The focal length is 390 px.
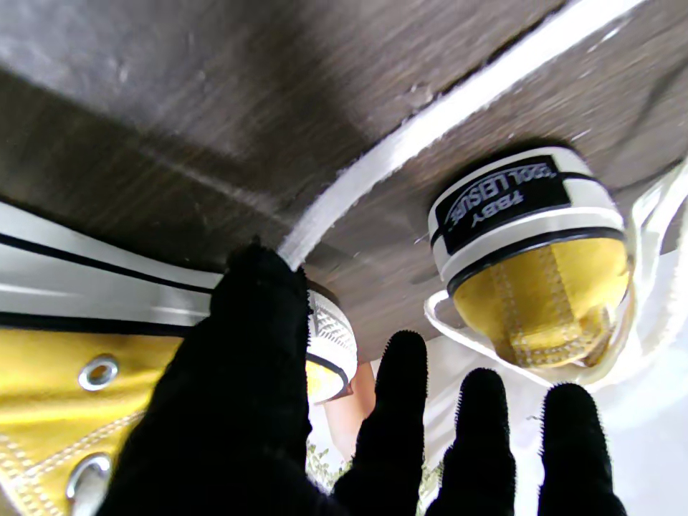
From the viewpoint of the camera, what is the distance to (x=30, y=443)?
0.084 meters

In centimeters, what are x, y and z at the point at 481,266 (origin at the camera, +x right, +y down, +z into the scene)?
(4.2, 0.3, 11.7)

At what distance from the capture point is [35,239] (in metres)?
0.098

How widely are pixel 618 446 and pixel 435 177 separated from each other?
1.123 ft

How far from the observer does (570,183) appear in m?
0.112

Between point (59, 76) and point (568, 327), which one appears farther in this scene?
point (568, 327)

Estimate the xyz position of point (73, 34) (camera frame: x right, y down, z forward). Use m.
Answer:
(-0.041, -0.034, 0.063)

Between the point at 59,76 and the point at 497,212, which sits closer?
the point at 59,76

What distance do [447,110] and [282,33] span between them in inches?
1.83

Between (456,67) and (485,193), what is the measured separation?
4.3 centimetres

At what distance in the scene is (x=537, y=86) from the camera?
0.320 ft

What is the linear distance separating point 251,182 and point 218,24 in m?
0.046

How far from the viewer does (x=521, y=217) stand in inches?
4.36

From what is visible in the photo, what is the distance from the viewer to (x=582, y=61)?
0.093 meters

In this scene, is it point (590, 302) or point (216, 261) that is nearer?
point (590, 302)

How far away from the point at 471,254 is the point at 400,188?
31 millimetres

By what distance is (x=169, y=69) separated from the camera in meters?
0.072

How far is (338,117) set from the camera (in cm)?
9.2

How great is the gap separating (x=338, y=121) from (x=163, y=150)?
0.129 ft

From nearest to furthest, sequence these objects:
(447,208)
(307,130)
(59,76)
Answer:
1. (59,76)
2. (307,130)
3. (447,208)

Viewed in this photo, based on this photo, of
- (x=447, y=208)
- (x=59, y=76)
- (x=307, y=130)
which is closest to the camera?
(x=59, y=76)

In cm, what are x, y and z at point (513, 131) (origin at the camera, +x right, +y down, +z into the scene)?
(5.0, -3.7, 11.3)

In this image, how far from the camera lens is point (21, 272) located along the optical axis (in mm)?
91
